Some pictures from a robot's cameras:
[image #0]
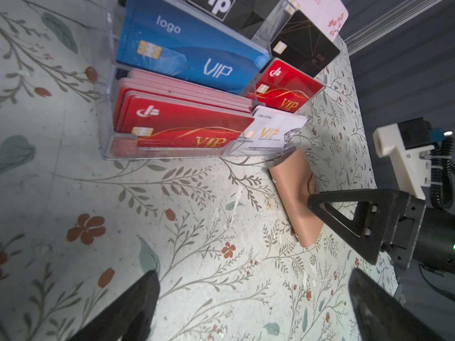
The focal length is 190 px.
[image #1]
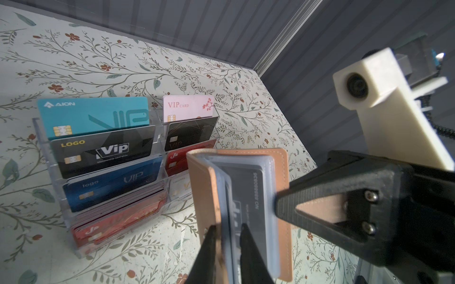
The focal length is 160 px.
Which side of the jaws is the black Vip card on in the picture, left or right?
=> left
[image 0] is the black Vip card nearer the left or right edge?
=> right
